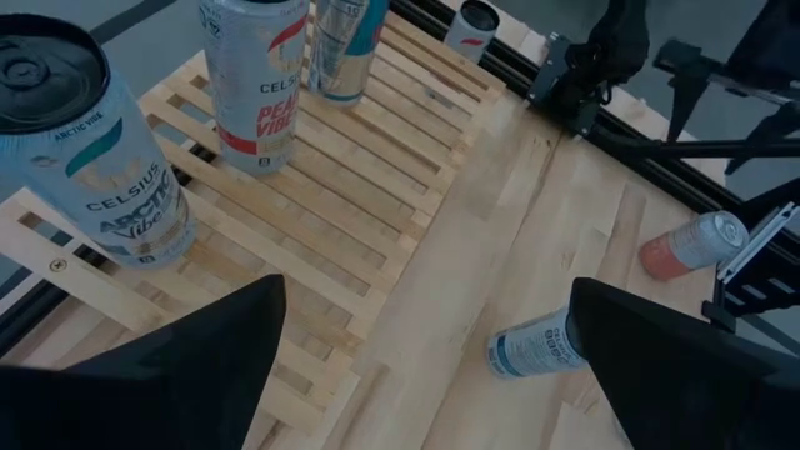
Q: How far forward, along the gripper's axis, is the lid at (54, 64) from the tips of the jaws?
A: Around 6.6 cm.
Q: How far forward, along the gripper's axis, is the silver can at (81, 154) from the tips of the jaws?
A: Around 5.9 cm.
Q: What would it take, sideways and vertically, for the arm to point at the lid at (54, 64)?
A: Left 14.1 cm; up 6.2 cm.
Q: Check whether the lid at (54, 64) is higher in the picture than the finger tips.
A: Yes.
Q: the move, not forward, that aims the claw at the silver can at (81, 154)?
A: Left 13.5 cm; up 2.9 cm.
